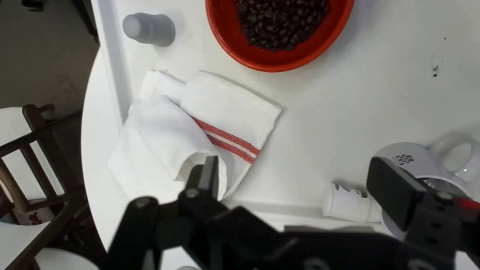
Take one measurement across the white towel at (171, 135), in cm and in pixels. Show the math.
Physical size ≈ 20.5 cm
Endpoints: (128, 115), (247, 171)
Size in pixels = √((247 − 128)² + (171 − 115)²) = 132 px
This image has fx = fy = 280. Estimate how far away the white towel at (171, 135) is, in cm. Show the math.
Distance = focal length × physical size / size in pixels = 280 × 20.5 / 132 = 43.5 cm
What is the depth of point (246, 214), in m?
0.096
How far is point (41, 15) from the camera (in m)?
1.426
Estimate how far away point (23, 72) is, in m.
1.593
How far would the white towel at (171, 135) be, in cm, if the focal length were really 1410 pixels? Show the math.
Distance = focal length × physical size / size in pixels = 1410 × 20.5 / 132 = 219.0 cm
